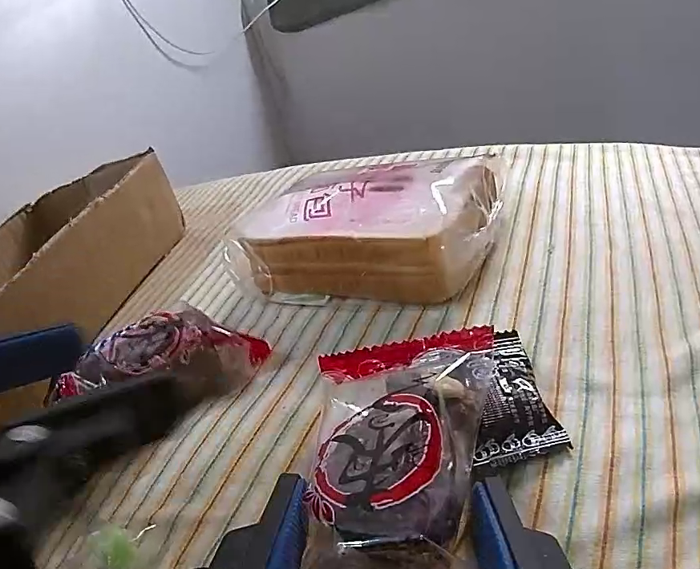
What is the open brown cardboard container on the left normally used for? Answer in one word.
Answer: Storage
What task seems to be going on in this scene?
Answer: A robot seems to be picking up packaged food items from a cloth-covered surface.
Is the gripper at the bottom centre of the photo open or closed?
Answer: Open, with its jaws apart
Which one's nearer, the spot at (69,266) or the spot at (113,546)?
Answer: spot at (113,546)
How far off is the small black packet at (514,411) from the cardboard box at (62,258)? [cm] No need to be exact. Number only.
Answer: 22
